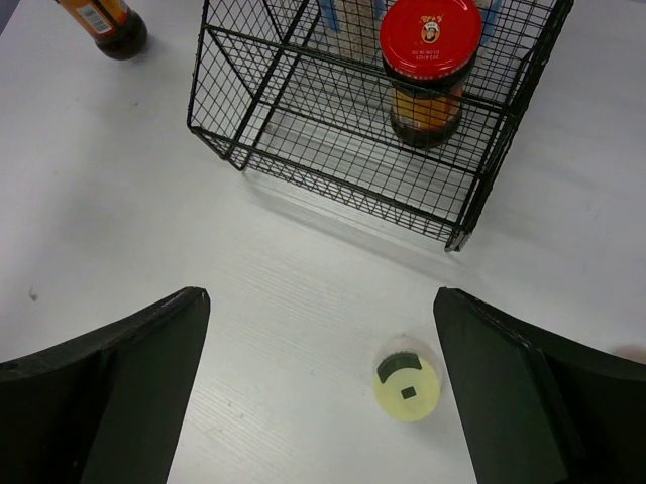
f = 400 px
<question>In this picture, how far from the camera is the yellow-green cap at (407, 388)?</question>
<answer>The camera is 27.8 centimeters from the yellow-green cap at (407, 388).</answer>
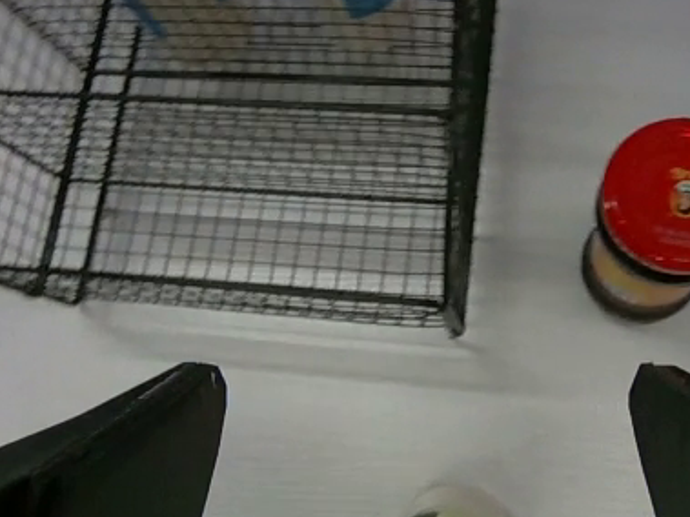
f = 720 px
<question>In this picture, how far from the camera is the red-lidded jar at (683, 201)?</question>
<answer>The camera is 27.5 centimeters from the red-lidded jar at (683, 201).</answer>
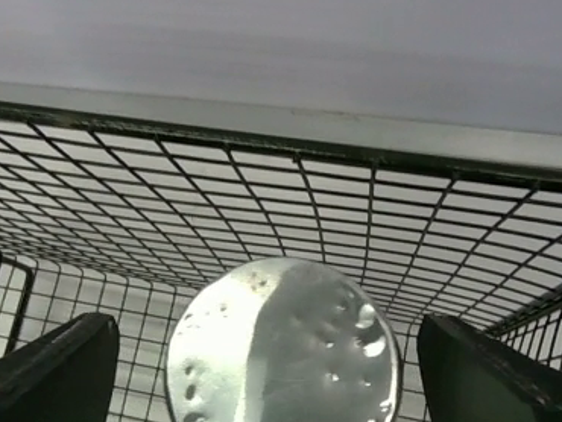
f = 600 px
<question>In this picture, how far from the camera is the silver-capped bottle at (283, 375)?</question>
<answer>The camera is 13.7 centimeters from the silver-capped bottle at (283, 375).</answer>
